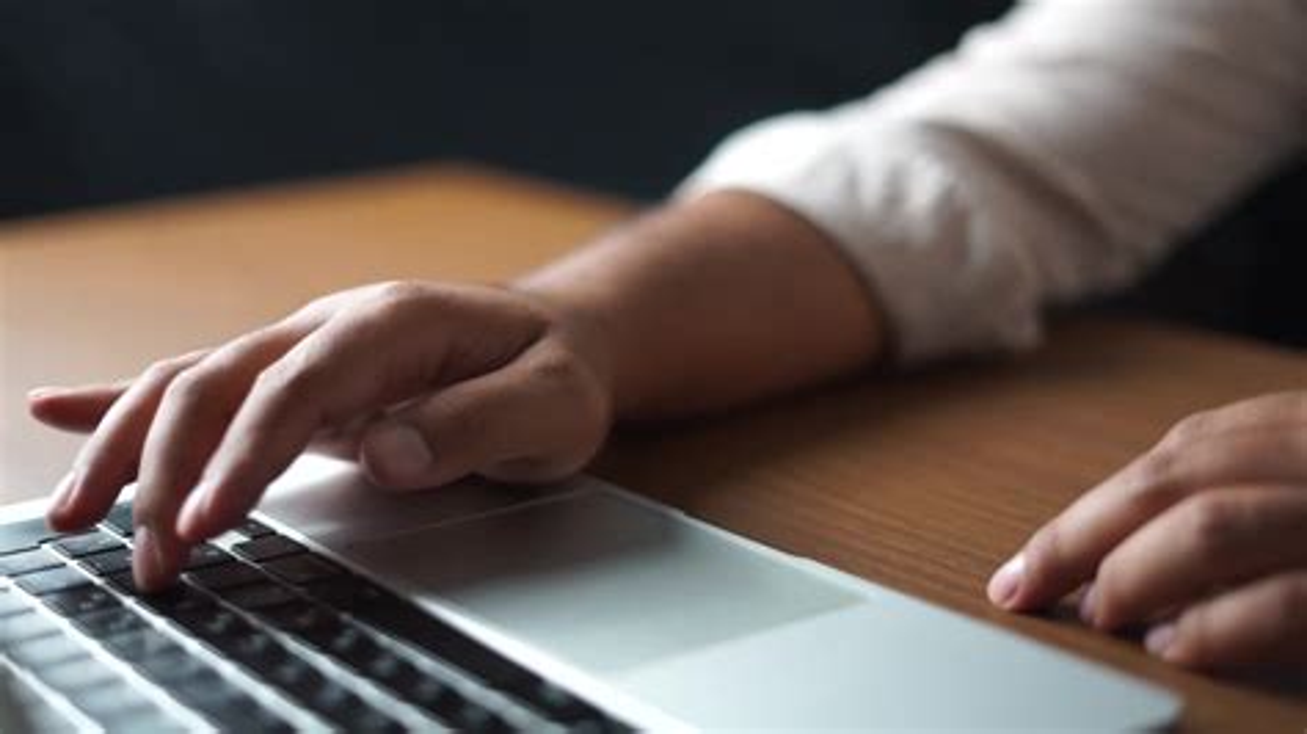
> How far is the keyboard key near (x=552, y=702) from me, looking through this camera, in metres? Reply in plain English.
The estimated depth of the keyboard key near (x=552, y=702) from the camera is 0.482 m.
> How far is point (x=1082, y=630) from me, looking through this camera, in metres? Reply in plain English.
The estimated depth of point (x=1082, y=630) from the camera is 0.530 m.
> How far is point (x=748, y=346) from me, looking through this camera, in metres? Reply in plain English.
The estimated depth of point (x=748, y=346) from the camera is 0.675 m.
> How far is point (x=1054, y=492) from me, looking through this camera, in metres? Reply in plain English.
The estimated depth of point (x=1054, y=492) from the camera is 0.605 m.
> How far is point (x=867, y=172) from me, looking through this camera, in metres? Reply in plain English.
The estimated depth of point (x=867, y=172) from the camera is 0.714 m.
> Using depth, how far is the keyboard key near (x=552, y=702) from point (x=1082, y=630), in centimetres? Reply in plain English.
The straight-line distance between the keyboard key near (x=552, y=702) and point (x=1082, y=630) is 11.0 cm.
